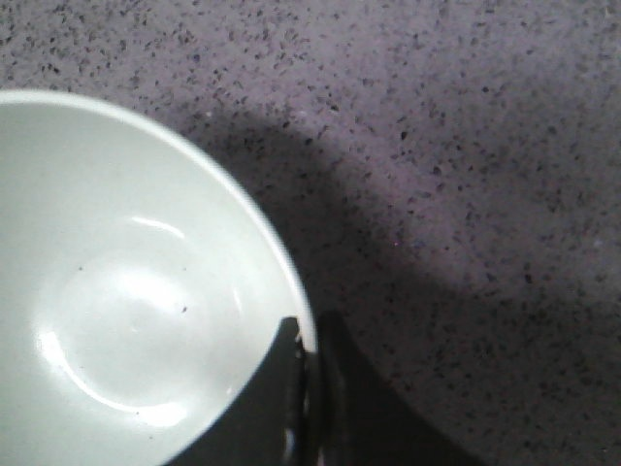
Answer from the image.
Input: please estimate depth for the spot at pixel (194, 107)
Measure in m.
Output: 0.178m or so.
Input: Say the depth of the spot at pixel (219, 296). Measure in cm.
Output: That's 15.1cm.
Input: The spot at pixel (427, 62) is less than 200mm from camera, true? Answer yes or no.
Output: Yes.
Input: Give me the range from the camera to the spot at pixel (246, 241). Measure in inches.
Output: 5.3in from the camera.
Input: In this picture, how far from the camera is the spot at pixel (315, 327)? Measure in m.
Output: Depth: 0.105m.
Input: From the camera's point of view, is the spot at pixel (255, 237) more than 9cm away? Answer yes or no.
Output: Yes.
